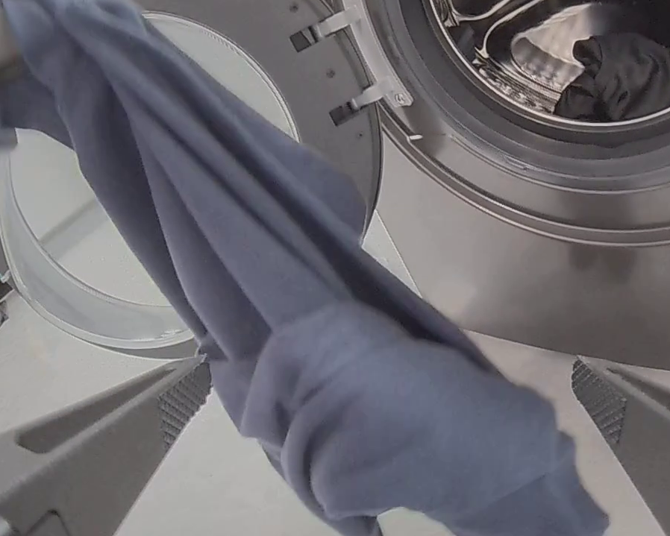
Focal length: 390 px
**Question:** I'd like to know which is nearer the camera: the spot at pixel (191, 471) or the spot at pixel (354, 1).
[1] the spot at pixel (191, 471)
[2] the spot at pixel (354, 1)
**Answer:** [2] the spot at pixel (354, 1)

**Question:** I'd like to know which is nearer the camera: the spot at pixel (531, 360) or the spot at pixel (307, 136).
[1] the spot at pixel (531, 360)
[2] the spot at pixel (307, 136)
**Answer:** [2] the spot at pixel (307, 136)

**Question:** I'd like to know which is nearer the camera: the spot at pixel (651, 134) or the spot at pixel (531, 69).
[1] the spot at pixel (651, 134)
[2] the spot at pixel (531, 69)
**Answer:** [1] the spot at pixel (651, 134)

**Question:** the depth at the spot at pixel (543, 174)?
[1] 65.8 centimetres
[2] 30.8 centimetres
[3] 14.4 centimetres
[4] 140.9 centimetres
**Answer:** [2] 30.8 centimetres

